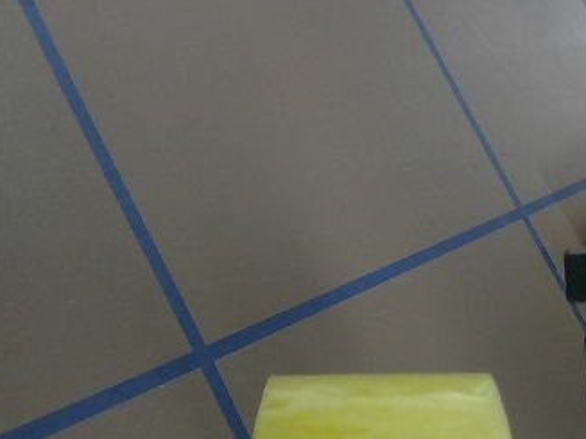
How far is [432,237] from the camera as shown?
66.6 cm

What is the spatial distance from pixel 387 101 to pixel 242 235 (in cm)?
23.0

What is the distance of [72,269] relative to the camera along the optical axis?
457mm

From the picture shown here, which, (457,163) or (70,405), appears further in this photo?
(457,163)

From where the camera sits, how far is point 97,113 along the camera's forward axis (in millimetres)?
512

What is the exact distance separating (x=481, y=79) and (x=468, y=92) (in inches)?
1.35

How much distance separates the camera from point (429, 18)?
2.651ft

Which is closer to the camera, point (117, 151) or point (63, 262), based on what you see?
point (63, 262)

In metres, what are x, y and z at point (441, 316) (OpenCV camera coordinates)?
(0.114, 0.074, 0.631)

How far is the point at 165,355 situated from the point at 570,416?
37.7 cm

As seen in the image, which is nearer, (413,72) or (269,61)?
(269,61)

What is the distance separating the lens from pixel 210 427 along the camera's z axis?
468 mm

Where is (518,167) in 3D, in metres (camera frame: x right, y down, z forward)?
(0.217, -0.050, 0.795)

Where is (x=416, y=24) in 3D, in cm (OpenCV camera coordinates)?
(11.8, -18.5, 78.9)

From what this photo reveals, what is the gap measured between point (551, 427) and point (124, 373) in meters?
0.37

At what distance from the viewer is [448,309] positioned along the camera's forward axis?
2.101ft

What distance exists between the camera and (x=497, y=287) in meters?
0.69

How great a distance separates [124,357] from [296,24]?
334mm

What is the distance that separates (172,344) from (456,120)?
1.293 feet

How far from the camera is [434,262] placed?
65.5cm

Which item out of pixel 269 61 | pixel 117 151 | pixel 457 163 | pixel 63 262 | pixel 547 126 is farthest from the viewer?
pixel 547 126

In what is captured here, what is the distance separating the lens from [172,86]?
560mm

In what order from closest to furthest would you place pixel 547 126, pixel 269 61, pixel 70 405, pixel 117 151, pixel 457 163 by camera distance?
pixel 70 405
pixel 117 151
pixel 269 61
pixel 457 163
pixel 547 126
